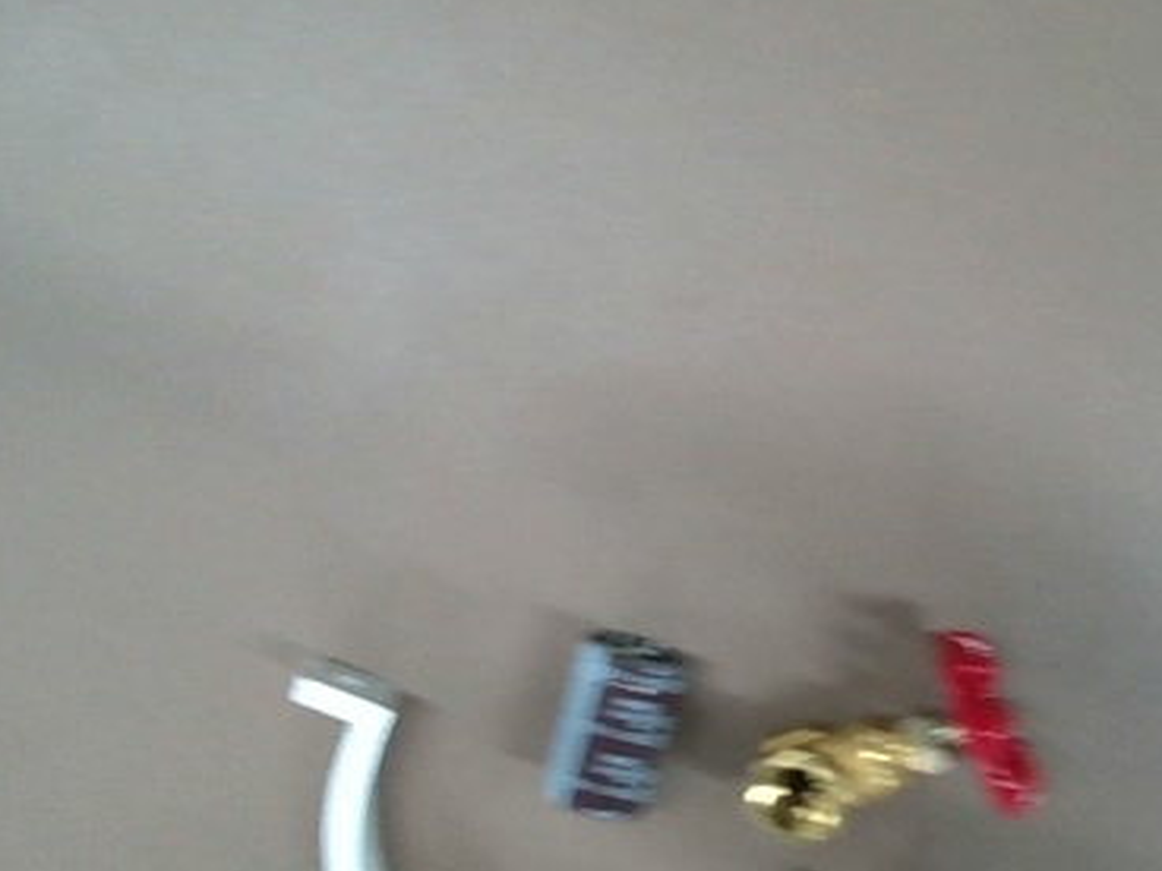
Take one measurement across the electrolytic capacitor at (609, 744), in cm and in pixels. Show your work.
Actual size ≈ 5.1 cm
Edge pixels: (587, 816), (643, 638)
Apparent size = √((643 − 587)² + (816 − 638)²) = 187 px
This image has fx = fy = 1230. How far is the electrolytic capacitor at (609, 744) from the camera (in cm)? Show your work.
Distance = focal length × actual size / apparent size = 1230 × 5.1 / 187 = 33.5 cm
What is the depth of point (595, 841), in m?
0.37
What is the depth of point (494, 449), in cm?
35.2
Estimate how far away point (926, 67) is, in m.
0.34
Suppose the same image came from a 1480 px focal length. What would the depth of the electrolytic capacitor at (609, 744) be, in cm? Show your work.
Distance = focal length × actual size / apparent size = 1480 × 5.1 / 187 = 40.4 cm
